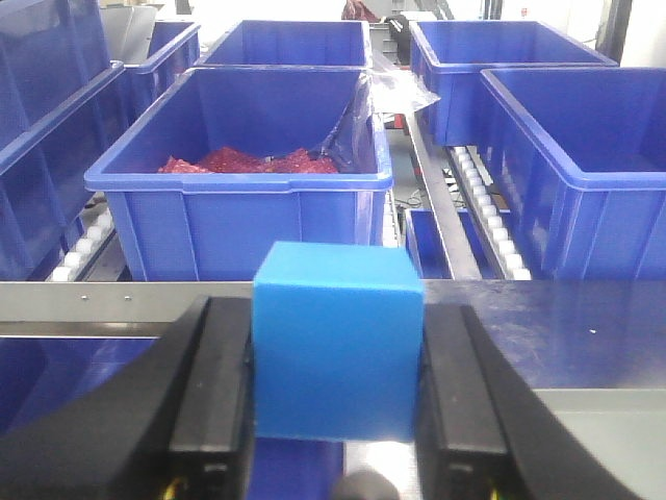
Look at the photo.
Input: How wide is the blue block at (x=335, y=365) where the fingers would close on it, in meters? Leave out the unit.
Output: 0.034
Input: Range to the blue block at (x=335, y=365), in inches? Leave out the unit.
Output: 4.1
